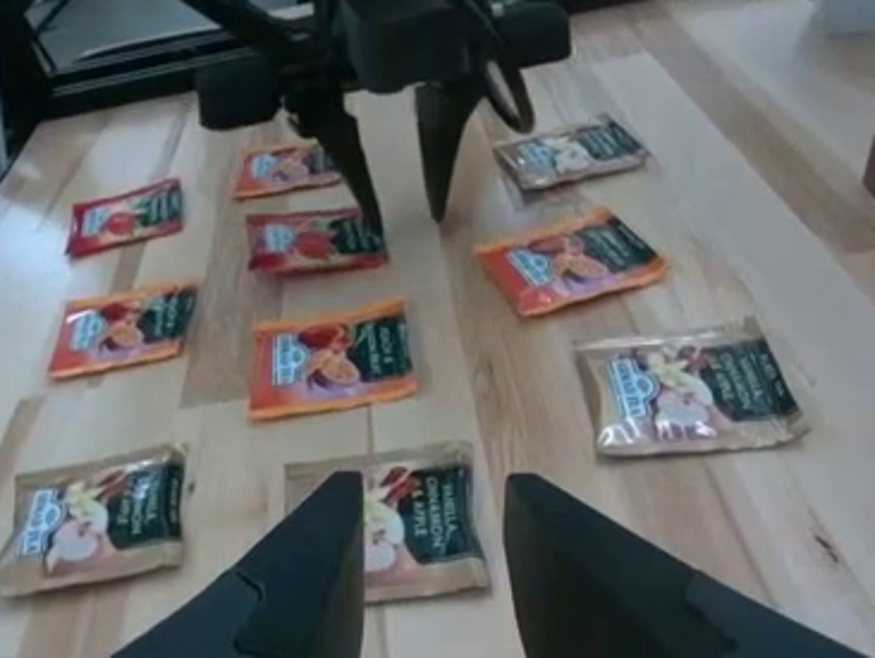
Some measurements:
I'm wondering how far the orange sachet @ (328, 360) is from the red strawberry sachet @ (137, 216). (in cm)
21.8 cm.
